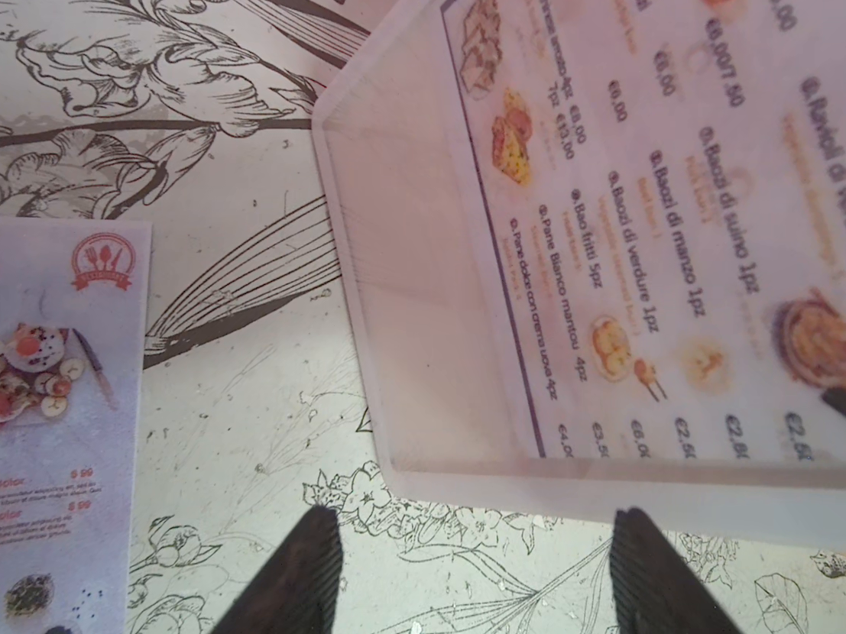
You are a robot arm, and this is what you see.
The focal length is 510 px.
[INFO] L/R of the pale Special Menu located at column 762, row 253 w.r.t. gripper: right
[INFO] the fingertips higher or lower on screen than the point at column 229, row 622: higher
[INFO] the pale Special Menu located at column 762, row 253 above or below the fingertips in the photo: above
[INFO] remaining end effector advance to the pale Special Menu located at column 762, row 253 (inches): 1
